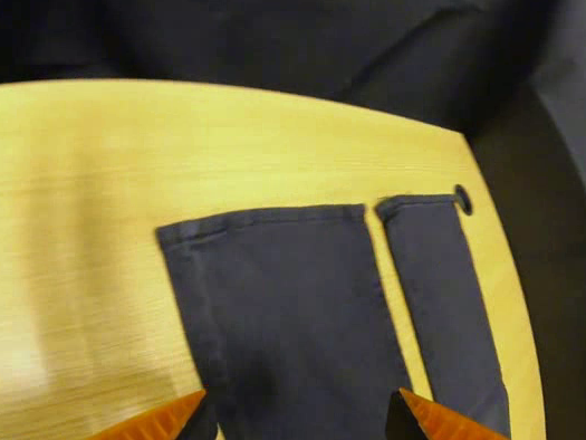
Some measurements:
- I want the one farther from the camera, the wooden table located at column 48, row 230 or pixel column 416, row 168. Tell me briefly.
- Pixel column 416, row 168 sits farther back.
- Estimate depth: pixel column 535, row 232. Tell me briefly.
- Close to 0.538 m.
- depth from camera for pixel column 407, row 216
Tell me briefly.
- I'd estimate 0.391 m.
